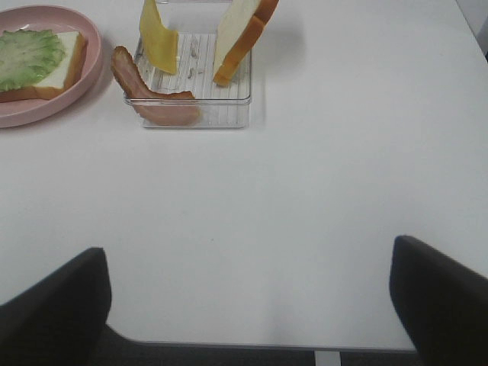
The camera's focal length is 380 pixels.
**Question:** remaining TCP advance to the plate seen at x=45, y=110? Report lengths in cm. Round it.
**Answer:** Estimated 32 cm.

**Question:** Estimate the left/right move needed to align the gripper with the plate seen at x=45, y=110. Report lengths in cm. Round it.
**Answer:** For the plate seen at x=45, y=110: 21 cm to the left.

